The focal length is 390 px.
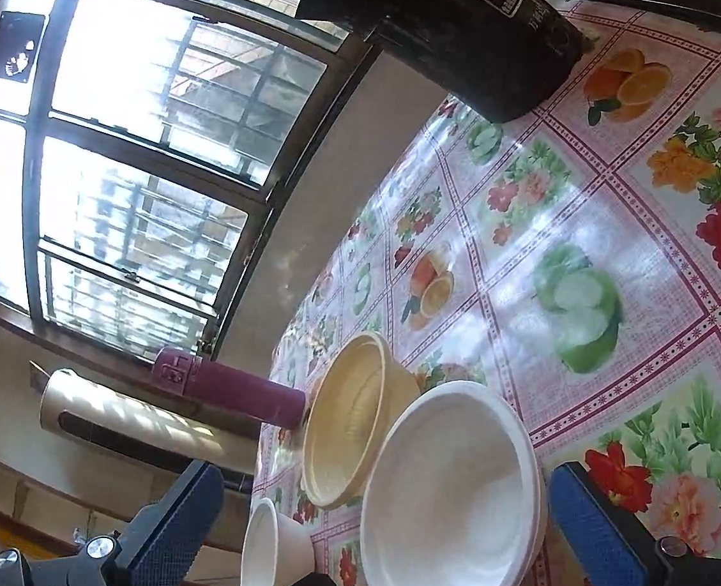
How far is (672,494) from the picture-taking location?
0.10 meters

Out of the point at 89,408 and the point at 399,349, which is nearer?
the point at 399,349

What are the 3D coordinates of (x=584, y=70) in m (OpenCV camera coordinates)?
(0.184, -0.200, 0.258)

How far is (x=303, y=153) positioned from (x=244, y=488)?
1.72 meters

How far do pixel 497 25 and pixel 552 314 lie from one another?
9.75 inches

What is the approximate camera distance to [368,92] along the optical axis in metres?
1.07

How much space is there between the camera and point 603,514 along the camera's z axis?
0.220 feet

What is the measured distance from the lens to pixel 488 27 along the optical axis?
0.871ft

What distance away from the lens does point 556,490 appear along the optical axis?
0.09 m

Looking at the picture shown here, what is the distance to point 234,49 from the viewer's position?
118.4cm

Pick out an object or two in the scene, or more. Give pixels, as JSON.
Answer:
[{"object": "barred window", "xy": [130, 166]}]

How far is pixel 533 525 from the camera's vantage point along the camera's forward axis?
0.364 feet

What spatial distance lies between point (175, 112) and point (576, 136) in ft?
4.85

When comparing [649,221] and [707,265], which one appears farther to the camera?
[649,221]

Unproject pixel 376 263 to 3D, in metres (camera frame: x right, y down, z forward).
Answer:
(0.020, -0.039, 0.510)

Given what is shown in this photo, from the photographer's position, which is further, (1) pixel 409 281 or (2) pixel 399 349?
(1) pixel 409 281

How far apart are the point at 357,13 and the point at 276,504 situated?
0.60 m

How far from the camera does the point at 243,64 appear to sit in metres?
1.23
